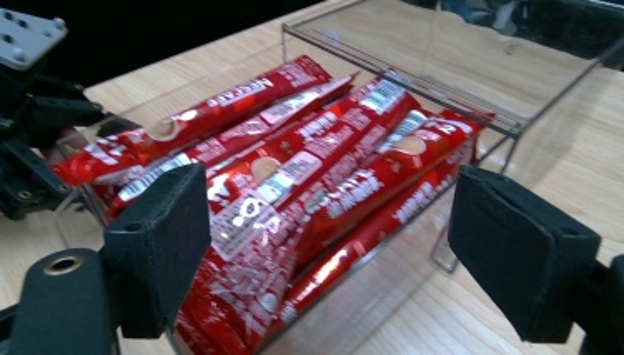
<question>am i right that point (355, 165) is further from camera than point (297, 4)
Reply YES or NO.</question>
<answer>NO</answer>
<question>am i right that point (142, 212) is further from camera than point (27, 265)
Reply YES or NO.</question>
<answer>NO</answer>
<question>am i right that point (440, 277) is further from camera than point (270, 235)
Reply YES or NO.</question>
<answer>YES</answer>
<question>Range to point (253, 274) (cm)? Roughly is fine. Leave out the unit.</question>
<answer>11</answer>
